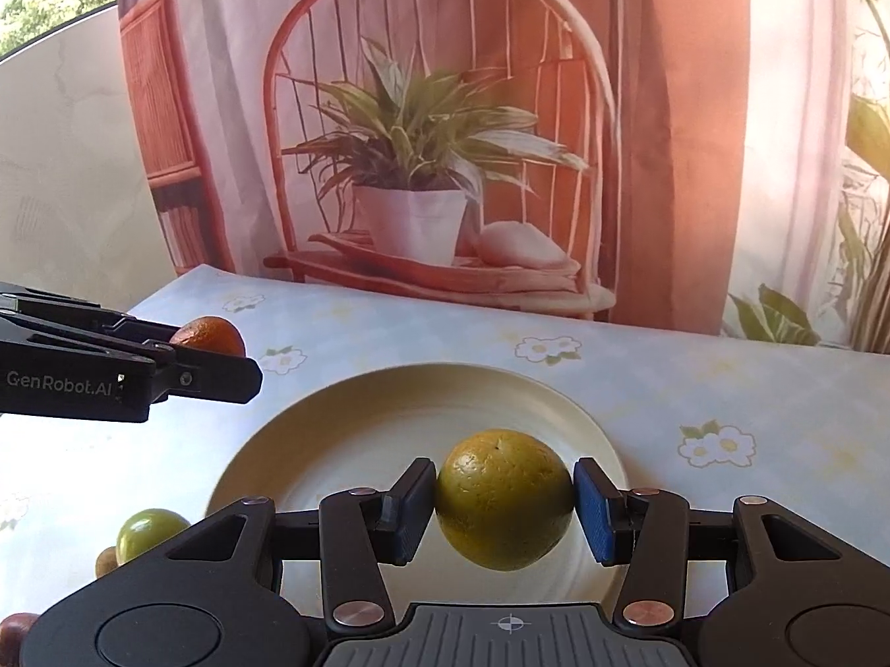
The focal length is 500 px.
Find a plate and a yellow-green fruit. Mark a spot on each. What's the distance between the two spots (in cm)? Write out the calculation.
Plate: at (360, 430), depth ≈ 26.7 cm
Yellow-green fruit: at (503, 490), depth ≈ 12.6 cm
Offset in the image plane ≈ 8.1 cm
Depth offset = 26.7 - 12.6 = 14.1 cm
Distance = sqrt(offset in the image plane^2 + depth offset^2) = sqrt(8.1^2 + 14.1^2) = 16.3 cm
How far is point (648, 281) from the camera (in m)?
0.46
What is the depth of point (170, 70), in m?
0.47
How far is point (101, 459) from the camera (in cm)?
25.7
